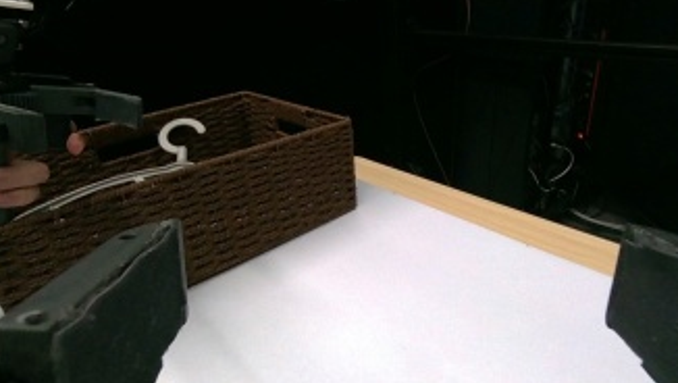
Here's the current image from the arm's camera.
Let me know the depth of the spot at pixel column 591, row 198. (in cm) Use a full sentence. -> In this image, the depth of the spot at pixel column 591, row 198 is roughly 177.4 centimeters.
Depth to the spot at pixel column 354, row 267, please. (in cm) Use a full sentence. -> The camera is separated from the spot at pixel column 354, row 267 by 48.2 centimeters.
How much distance separates the camera from the spot at pixel column 427, row 32? (in cm) Use a full sentence. -> The distance between the lens and the spot at pixel column 427, row 32 is 136.7 centimeters.
Which is farther out, the spot at pixel column 525, row 338 or the spot at pixel column 487, row 221? Use a full sentence. -> Of the spot at pixel column 525, row 338 and the spot at pixel column 487, row 221, the camera is farther from the spot at pixel column 487, row 221.
Which is nearer to the camera, would you say: the spot at pixel column 23, row 234 or the spot at pixel column 5, row 132? Use a full sentence. -> The spot at pixel column 23, row 234 and the spot at pixel column 5, row 132 differ in depth, and the closer of them is the spot at pixel column 5, row 132.
The spot at pixel column 354, row 267 and the spot at pixel column 525, row 338: distance? (in cm) Use a full sentence. -> The Euclidean distance from the spot at pixel column 354, row 267 to the spot at pixel column 525, row 338 measures 18.4 centimeters.
